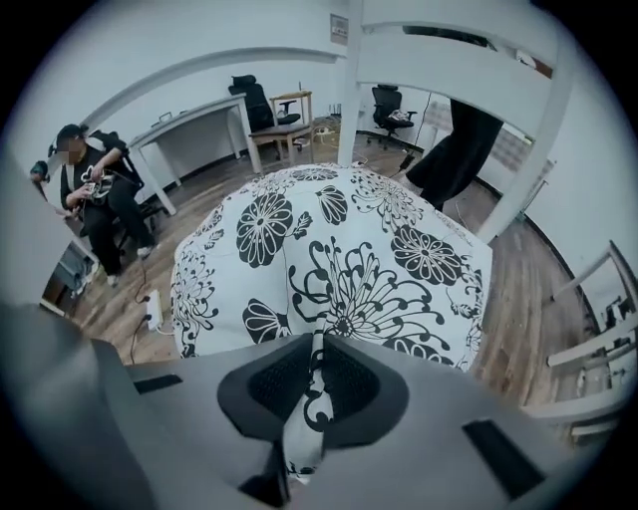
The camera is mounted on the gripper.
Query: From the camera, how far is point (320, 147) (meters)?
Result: 1.828 m or so.
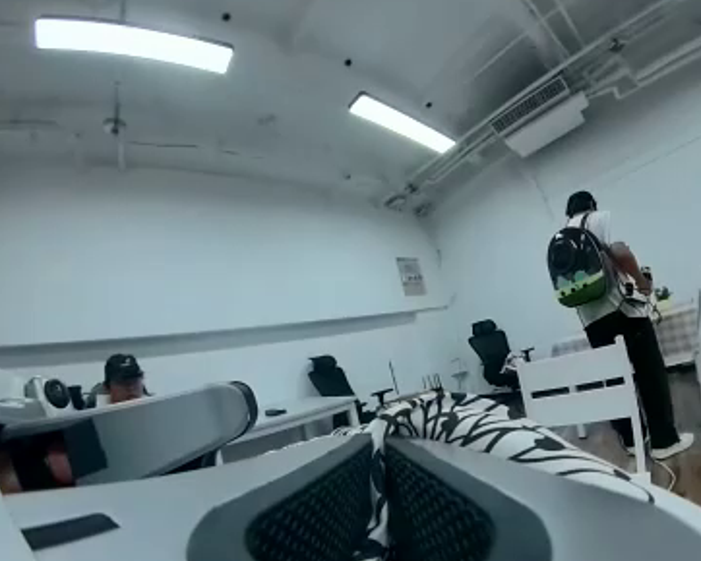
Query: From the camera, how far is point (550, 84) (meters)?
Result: 2.076 m or so.
